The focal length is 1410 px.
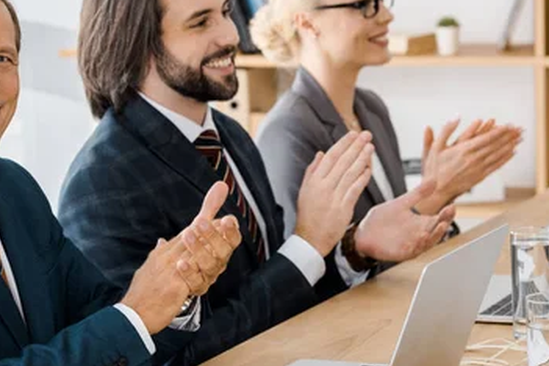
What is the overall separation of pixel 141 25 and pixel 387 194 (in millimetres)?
1037

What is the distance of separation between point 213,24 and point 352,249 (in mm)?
547

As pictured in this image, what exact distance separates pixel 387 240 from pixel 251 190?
0.30 m

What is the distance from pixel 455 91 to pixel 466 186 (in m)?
1.58

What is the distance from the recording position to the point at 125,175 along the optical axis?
2.51 m

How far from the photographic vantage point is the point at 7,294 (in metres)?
1.99

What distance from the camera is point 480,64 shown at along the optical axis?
4329 mm

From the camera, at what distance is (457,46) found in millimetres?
4455

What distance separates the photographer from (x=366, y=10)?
3436 mm

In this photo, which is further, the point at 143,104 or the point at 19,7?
the point at 19,7

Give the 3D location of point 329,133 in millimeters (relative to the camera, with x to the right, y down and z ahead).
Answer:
(126, -114, 3258)

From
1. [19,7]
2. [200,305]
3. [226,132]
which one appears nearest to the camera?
[200,305]

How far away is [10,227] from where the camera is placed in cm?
210

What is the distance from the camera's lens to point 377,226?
110 inches

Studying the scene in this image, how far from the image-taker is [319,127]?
3238mm

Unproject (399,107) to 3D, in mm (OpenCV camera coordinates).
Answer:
(423, -257, 4789)

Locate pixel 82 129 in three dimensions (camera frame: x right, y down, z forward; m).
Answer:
(-0.64, -0.18, 4.68)

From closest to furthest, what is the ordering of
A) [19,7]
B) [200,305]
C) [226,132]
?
[200,305] → [226,132] → [19,7]

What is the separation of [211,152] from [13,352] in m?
0.83

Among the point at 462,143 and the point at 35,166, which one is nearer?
the point at 462,143

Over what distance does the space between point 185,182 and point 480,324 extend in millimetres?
601

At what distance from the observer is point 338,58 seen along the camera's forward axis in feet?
11.1
